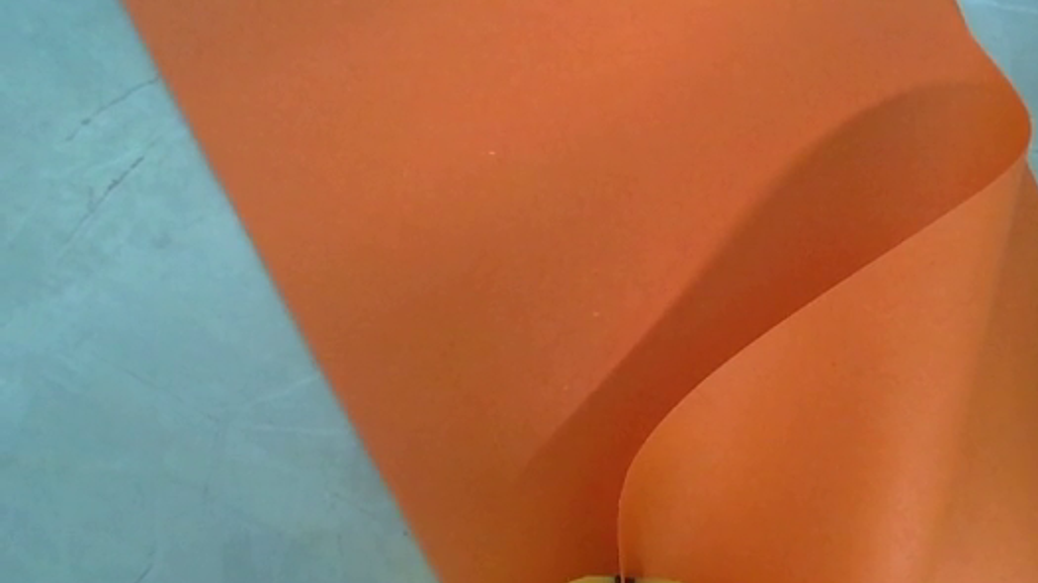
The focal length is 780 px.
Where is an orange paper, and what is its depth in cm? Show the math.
Location: (617, 161)
Edges: (377, 462), (1025, 115)
Size in the image = √((1025 − 377)² + (462 − 115)²) = 735 px
Actual size ≈ 9.8 cm
Depth = focal length × actual size ÷ size in the image = 780 × 9.8 ÷ 735 = 10.4 cm
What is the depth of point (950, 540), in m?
0.104
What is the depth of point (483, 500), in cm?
9.2
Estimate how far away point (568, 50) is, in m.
0.094
